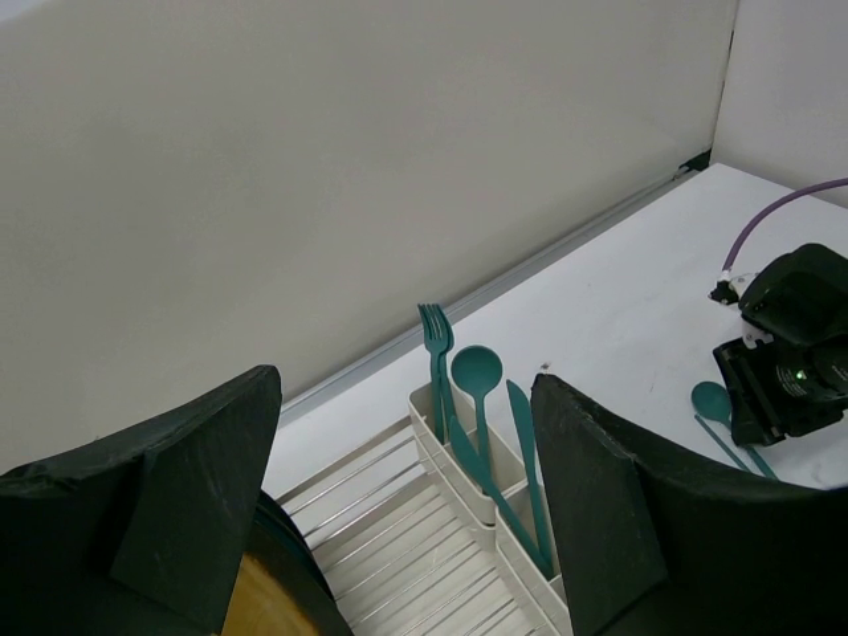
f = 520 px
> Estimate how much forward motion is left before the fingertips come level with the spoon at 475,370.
about 15.8 centimeters
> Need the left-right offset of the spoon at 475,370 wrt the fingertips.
4.6 centimeters right
